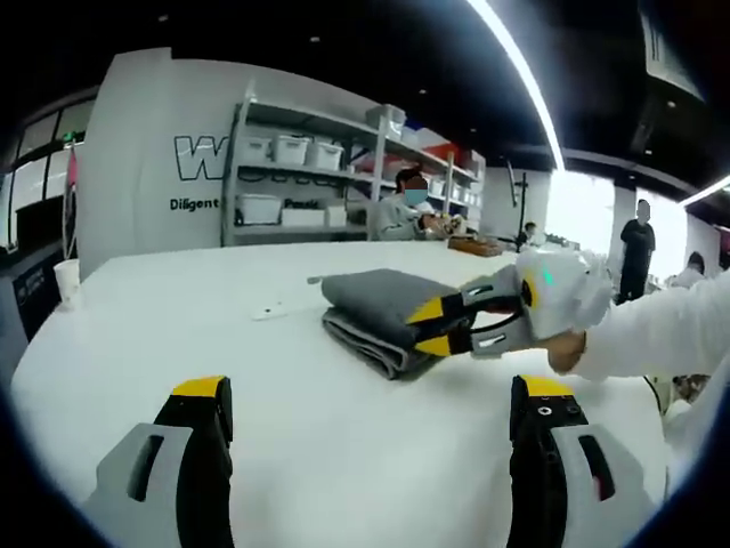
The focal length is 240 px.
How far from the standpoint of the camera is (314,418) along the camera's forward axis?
0.17 metres

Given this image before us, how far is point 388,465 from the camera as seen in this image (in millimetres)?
131

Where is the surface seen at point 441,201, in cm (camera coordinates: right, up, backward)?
(122.7, 123.0, -386.9)

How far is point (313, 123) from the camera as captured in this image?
85.32 inches

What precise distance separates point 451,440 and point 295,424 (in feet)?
0.41

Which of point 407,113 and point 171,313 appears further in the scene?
point 407,113

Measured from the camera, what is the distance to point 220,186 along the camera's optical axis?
6.557 feet

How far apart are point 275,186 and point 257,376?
2.62 meters

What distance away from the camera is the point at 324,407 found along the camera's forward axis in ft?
0.60

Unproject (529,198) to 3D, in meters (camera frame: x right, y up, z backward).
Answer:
(4.069, 1.927, -4.966)

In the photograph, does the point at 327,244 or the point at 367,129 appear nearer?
the point at 327,244

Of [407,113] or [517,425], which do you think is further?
[407,113]

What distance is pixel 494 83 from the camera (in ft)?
6.89

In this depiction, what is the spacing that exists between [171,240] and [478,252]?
2622 mm

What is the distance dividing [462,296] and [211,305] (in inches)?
14.63

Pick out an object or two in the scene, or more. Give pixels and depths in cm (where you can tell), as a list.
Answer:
- seated person (399, 206): 172.2 cm
- paper cup (67, 277)
- white sleeve (662, 338)

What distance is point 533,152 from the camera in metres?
4.17

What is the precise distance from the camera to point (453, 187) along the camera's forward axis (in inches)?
143.30
